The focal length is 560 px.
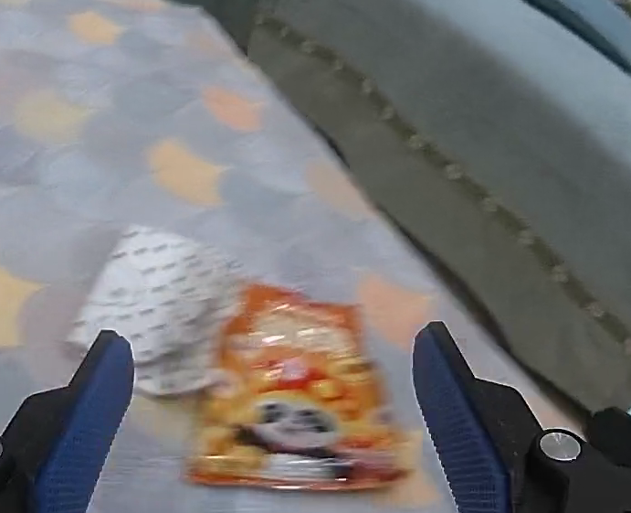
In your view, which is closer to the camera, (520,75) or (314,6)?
(520,75)

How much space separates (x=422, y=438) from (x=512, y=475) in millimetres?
185

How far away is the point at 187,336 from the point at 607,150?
70.0 cm

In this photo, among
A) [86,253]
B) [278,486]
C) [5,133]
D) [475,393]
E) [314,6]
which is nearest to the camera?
[475,393]

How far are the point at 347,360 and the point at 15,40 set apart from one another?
330 mm

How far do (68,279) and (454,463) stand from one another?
203 mm

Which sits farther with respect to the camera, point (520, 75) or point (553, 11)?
point (553, 11)

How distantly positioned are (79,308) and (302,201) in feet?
0.53

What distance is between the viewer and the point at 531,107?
2.554ft

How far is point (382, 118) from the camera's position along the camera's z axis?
0.99m

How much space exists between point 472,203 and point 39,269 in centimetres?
76.9

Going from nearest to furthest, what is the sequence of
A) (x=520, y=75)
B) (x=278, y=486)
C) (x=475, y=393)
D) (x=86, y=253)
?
(x=475, y=393) → (x=278, y=486) → (x=86, y=253) → (x=520, y=75)

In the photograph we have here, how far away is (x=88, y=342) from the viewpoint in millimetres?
218

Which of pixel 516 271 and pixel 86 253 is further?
pixel 516 271

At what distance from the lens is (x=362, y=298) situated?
306 millimetres

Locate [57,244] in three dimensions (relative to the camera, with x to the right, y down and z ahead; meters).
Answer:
(-0.124, -0.004, 0.252)

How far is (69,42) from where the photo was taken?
382mm

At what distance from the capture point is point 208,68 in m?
0.43

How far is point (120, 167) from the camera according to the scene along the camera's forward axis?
0.31 metres

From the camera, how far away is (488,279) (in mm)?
913

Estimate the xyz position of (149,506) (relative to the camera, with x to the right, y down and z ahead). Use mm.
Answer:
(-58, 92, 185)

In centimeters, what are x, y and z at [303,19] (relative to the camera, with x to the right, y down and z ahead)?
(-2.0, -47.6, 106.7)

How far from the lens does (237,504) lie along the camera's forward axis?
0.20 m
